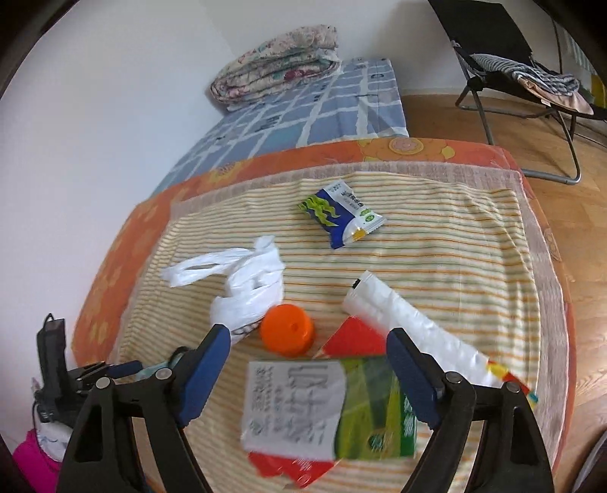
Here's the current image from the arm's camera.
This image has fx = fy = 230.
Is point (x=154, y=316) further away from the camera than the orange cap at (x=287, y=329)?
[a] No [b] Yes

b

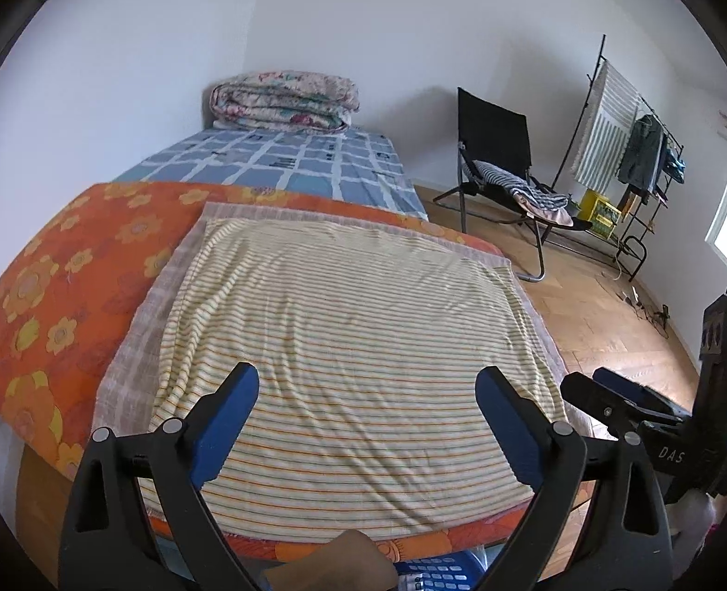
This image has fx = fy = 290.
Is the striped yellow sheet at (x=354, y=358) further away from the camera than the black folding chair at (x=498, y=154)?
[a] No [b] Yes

a

